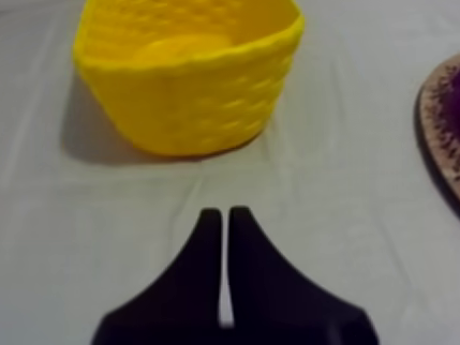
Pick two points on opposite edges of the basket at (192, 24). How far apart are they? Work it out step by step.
Actual span ~ 17.7 cm
Edges: (74, 53), (292, 53)
Apparent span = 292 - 74 = 218 px
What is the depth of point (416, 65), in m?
0.464
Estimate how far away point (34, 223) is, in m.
0.345
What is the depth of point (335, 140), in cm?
38.9
